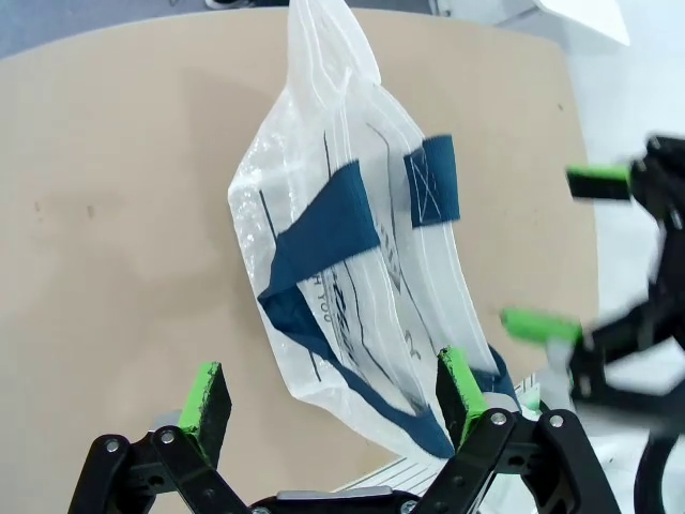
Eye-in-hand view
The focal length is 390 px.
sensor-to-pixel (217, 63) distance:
35.3 cm
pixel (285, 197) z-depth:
39.7 cm
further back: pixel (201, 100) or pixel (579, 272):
pixel (579, 272)
